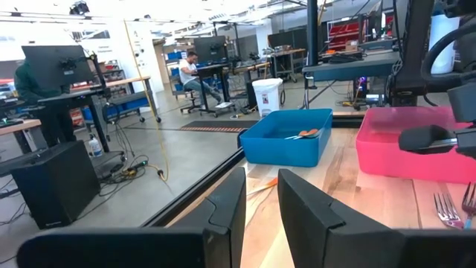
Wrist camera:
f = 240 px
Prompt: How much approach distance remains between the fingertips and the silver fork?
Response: 18.2 cm.

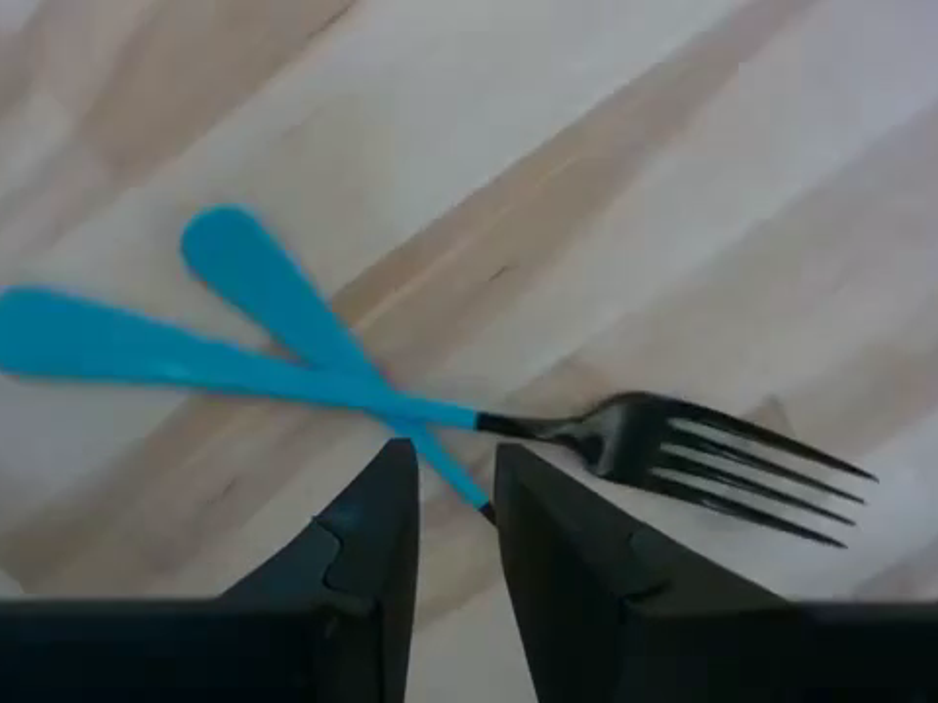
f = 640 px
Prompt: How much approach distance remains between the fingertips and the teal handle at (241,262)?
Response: 4.3 cm.

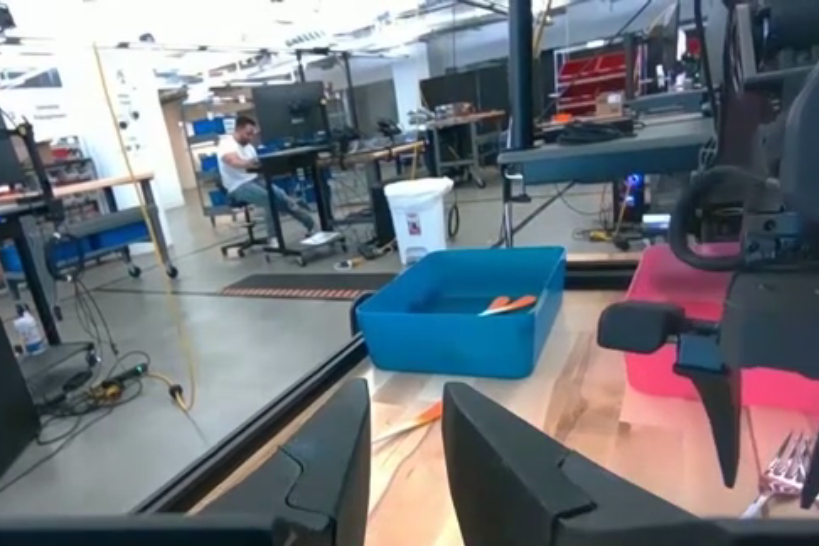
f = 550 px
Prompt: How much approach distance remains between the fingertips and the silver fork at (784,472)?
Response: 19.4 cm.

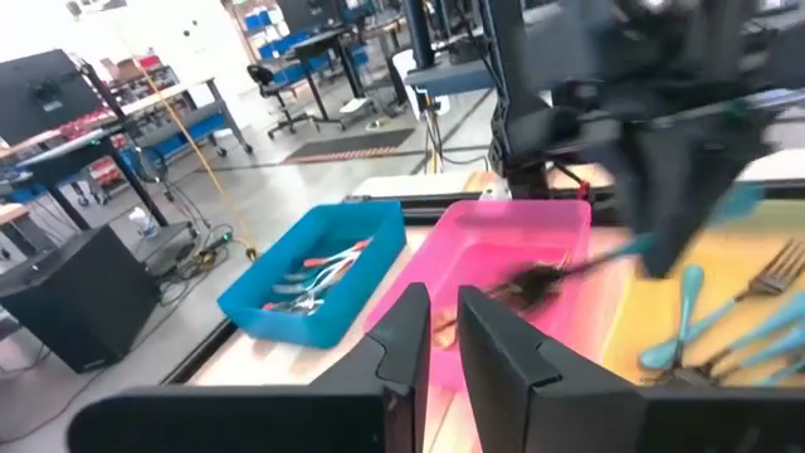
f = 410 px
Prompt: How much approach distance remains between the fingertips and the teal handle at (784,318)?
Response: 20.7 cm.

